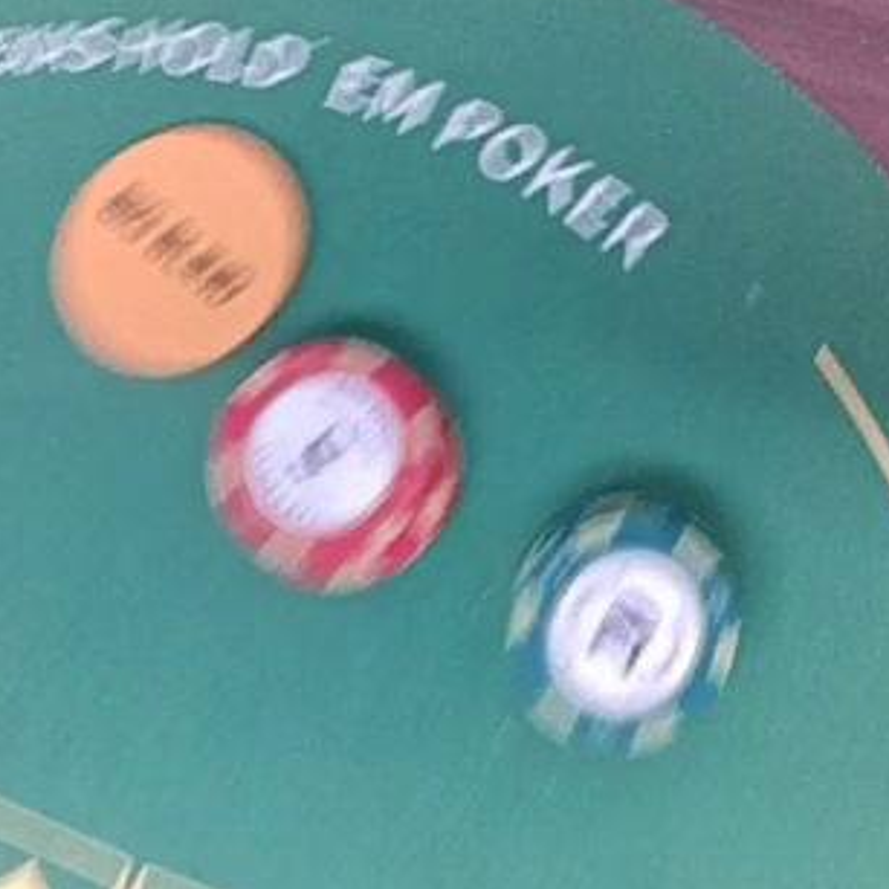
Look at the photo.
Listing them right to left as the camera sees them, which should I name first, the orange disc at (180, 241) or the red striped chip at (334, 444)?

the red striped chip

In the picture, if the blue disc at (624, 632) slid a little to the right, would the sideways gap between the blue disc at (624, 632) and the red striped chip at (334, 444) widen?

yes

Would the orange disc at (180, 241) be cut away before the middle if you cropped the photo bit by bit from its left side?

yes

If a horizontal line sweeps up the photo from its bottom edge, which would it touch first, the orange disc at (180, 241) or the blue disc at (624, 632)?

the blue disc

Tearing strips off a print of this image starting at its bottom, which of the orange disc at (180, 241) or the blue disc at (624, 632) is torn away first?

the blue disc

